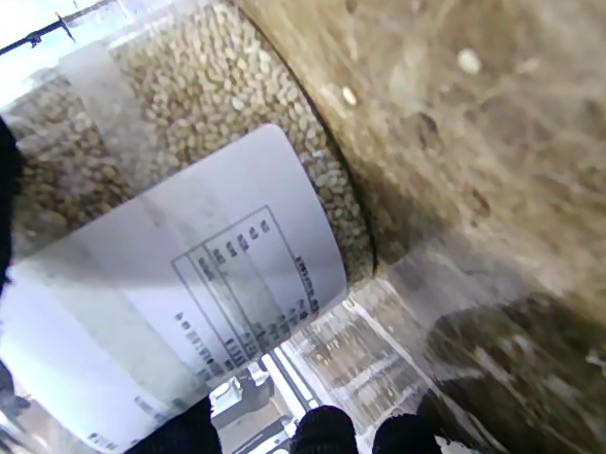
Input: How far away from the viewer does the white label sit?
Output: around 4 inches
